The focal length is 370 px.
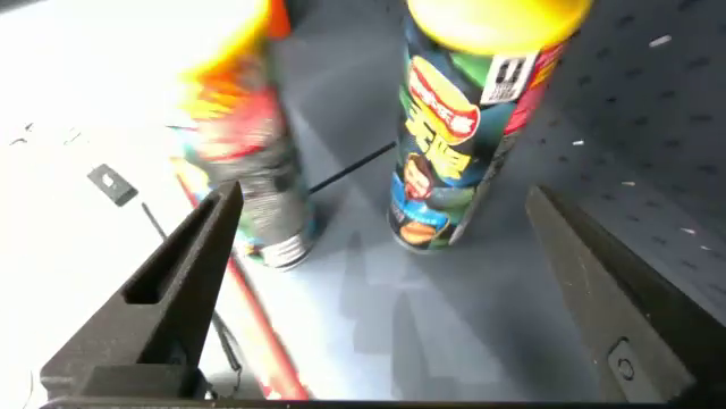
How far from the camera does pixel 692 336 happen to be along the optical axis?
0.224 ft

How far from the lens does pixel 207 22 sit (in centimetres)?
13.9

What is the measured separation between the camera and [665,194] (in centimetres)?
27.0

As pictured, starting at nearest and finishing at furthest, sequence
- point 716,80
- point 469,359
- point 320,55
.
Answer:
1. point 716,80
2. point 469,359
3. point 320,55

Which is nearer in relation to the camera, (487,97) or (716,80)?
(487,97)

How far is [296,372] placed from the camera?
27.7cm

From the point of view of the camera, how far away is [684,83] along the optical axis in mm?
227

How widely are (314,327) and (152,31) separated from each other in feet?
0.749

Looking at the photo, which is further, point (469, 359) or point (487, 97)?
point (469, 359)

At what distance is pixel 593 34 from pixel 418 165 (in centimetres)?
16.6

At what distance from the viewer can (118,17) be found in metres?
0.139

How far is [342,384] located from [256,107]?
0.691 ft

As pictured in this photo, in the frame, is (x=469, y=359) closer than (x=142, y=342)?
No

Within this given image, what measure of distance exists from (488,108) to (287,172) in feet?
0.361

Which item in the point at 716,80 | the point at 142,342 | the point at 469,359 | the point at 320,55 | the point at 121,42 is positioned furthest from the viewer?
the point at 320,55

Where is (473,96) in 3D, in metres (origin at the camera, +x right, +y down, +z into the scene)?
(0.047, -0.045, 0.154)

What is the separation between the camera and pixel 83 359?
6.5 cm

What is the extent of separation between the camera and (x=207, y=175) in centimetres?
17.8

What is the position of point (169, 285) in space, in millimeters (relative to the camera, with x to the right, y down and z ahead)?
(-44, 19, 85)

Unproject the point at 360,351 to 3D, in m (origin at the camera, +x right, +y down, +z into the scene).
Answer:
(-0.001, 0.114, 0.284)

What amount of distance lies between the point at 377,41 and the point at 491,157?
1.080 feet

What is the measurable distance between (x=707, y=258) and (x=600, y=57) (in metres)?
0.166

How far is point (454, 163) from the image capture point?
0.639ft
